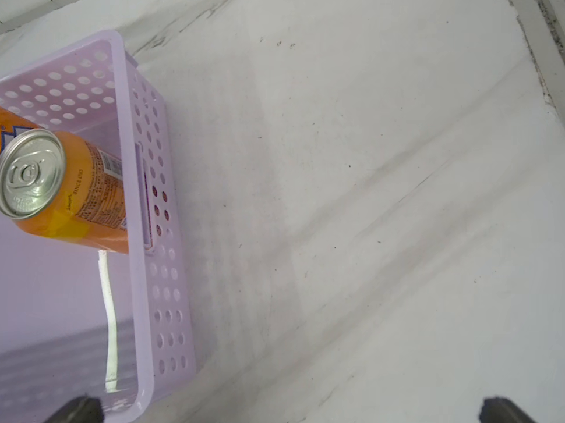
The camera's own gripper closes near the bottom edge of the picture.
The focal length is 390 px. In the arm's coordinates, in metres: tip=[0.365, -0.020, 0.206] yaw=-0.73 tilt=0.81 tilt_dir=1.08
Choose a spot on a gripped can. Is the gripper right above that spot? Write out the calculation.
Gripped can: pixel (55, 180)
Going straight down, the gripper lands at: (360, 366)
Error right in the picture ≈ -0.165 m
Error up in the picture ≈ 0.097 m
Picture right, in the arm's axes = (cos(yaw), sin(yaw)) = (cos(-0.73), sin(-0.73)) = (0.745, -0.667)
Picture up, in the arm's axes = (-sin(yaw), cos(yaw)) = (0.667, 0.745)
Move = error right × picture right + error up × picture up = -0.165 × (0.745, -0.667) + 0.097 × (0.667, 0.745) = (-0.058, 0.182) m
New position = tip + move = (0.365, -0.020) + (-0.058, 0.182) = (0.307, 0.162) m
Length of the move = √((-0.058)² + 0.182²) = 0.191 m
Lined up (within 0.02 m)? 0.191 ≥ 0.02, so no
